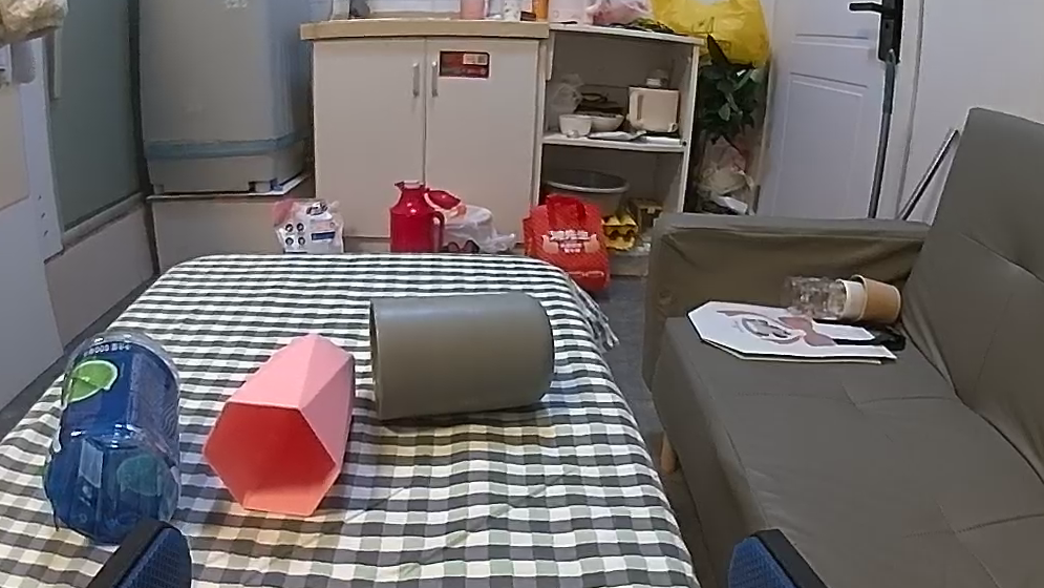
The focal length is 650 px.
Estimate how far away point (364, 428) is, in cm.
37.8
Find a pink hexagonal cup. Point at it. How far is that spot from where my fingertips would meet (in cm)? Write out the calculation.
Where the fingertips would meet: pixel (469, 519), depth ≈ 12.9 cm
Pink hexagonal cup: pixel (281, 434), depth ≈ 29.1 cm
Ahead = object depth - fingertip depth = 29.1 - 12.9 = 16.2 cm
Right of the fingertips ≈ -8.6 cm
Down from the fingertips ≈ 0.7 cm
Distance = sqrt(ahead^2 + right^2 + down^2) = sqrt(16.2^2 + (-8.6)^2 + 0.7^2) = 18.4 cm
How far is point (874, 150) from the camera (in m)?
1.335
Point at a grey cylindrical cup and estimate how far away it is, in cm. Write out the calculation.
Position in the image: (444, 353)
Edges: (371, 360), (552, 344)
Size in pixels = sqrt((552 - 371)^2 + (360 - 344)^2) = 182 px
Physical size ≈ 10.4 cm
Depth = focal length * physical size / size in pixels = 650 * 10.4 / 182 = 37.1 cm
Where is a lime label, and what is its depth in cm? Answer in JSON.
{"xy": [88, 377], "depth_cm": 28.9}
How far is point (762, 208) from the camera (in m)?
2.111
